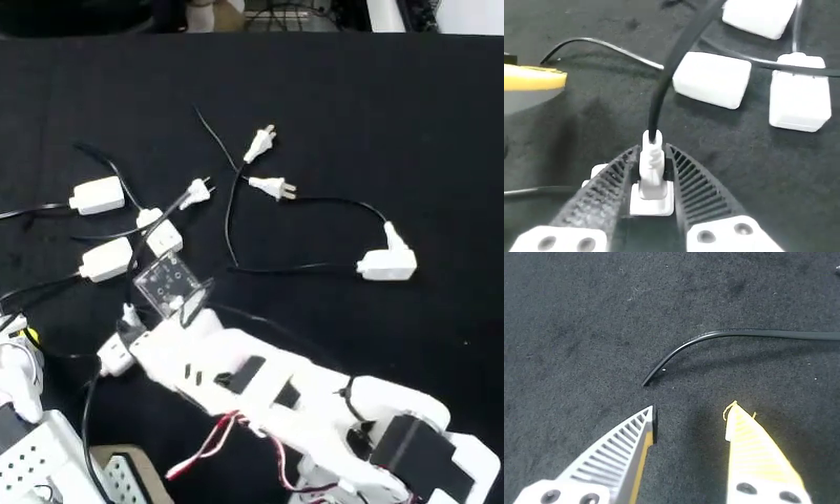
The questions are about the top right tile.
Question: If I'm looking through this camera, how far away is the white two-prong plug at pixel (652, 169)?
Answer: 116 mm.

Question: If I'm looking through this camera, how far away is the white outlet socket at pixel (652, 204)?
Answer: 128 mm.

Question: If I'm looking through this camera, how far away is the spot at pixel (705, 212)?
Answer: 85 mm.

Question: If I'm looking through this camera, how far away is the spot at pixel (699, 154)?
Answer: 158 mm.

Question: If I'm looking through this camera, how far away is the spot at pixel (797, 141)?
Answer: 151 mm.

